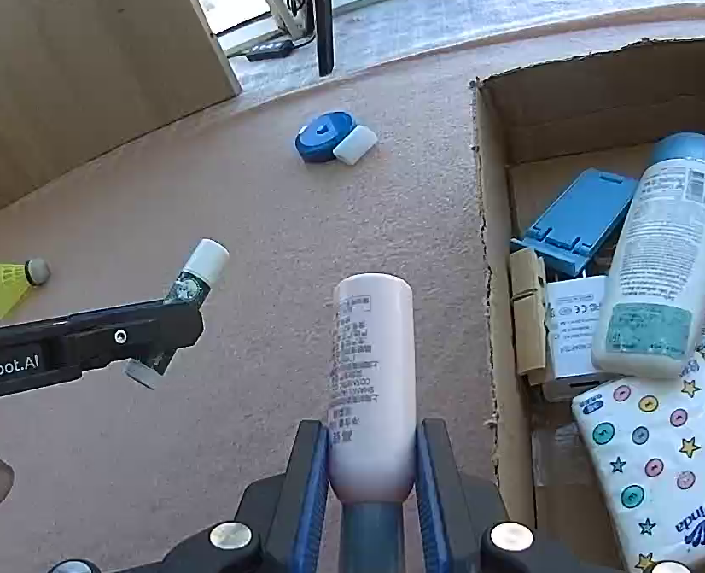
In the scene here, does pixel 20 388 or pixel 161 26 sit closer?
pixel 20 388

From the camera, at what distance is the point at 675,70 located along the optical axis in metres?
0.235

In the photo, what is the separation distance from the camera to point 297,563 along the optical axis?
0.072 metres

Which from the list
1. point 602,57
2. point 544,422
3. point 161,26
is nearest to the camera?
point 544,422

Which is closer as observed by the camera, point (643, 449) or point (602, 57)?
point (643, 449)

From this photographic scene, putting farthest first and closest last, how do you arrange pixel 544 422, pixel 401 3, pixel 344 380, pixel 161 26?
pixel 401 3, pixel 161 26, pixel 544 422, pixel 344 380

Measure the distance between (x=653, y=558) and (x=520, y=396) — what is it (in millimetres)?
80

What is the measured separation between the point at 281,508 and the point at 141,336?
126mm

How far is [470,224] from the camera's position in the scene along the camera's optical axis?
0.969 ft

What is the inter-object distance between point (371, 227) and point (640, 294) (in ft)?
0.599

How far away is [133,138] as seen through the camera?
0.607 metres

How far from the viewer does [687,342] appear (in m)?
0.156

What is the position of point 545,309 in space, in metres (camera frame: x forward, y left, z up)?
(0.205, -0.079, -0.009)

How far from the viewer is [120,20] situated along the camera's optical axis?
0.498m

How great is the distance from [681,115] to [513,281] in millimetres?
162

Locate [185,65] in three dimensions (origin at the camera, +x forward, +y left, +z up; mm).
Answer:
(531, 187, 246)

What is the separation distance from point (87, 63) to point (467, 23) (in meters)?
0.439

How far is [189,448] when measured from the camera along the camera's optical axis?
279mm

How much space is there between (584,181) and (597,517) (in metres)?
0.173

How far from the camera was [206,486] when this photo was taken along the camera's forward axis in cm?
25.8

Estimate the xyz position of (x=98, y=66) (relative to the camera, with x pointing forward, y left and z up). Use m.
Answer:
(0.540, 0.305, 0.264)

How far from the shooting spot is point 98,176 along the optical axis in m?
0.588

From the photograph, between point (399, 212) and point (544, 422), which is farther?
point (399, 212)
